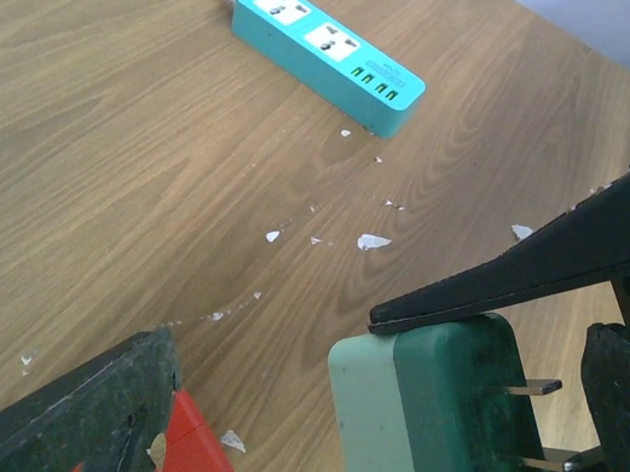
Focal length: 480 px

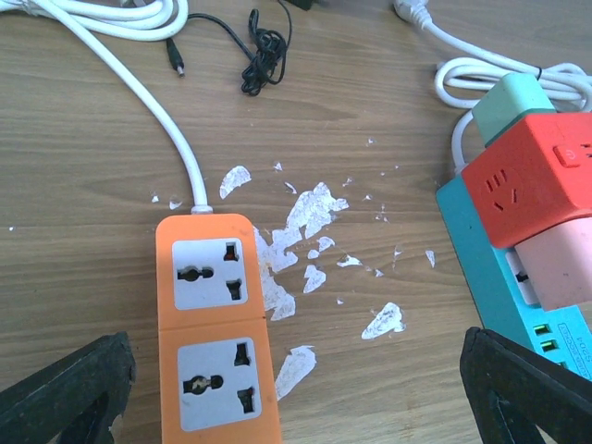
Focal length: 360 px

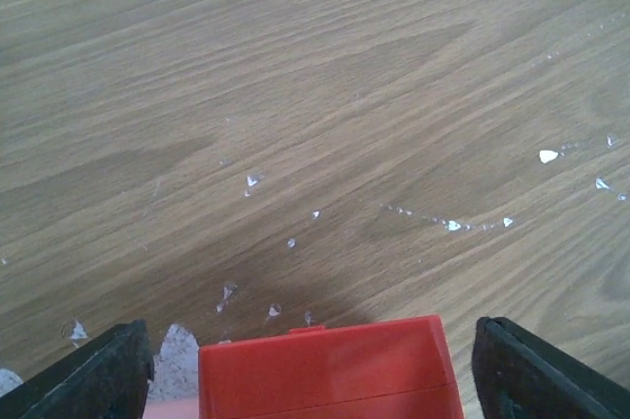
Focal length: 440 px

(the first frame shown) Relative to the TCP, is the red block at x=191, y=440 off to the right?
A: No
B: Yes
A
